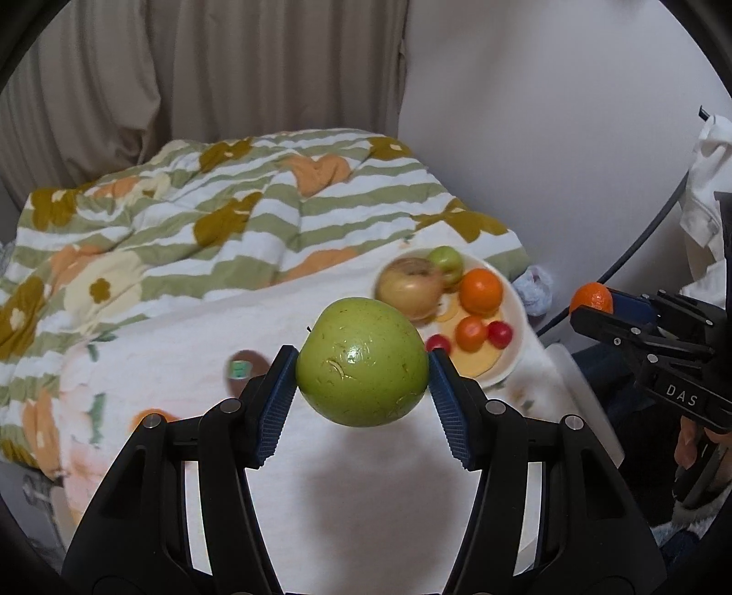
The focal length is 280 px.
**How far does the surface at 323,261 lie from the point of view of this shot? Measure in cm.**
I'd estimate 58.6 centimeters.

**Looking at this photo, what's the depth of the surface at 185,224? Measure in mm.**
I'd estimate 621 millimeters.

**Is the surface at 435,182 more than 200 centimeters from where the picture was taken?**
no

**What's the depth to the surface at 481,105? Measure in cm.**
Its depth is about 77.1 centimeters.

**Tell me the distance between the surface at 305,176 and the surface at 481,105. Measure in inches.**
roughly 25.4 inches

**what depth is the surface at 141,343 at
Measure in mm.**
263 millimeters, roughly.

